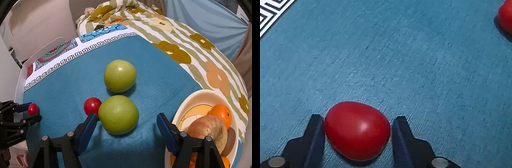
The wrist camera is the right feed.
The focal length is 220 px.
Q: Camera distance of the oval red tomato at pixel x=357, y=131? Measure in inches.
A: I'd say 4.1 in.
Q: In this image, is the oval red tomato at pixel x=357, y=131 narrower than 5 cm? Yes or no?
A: Yes
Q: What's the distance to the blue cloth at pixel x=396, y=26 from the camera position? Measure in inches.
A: It's about 6.3 in away.
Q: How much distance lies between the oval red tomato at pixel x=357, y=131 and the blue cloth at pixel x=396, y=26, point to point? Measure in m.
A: It's about 0.088 m.
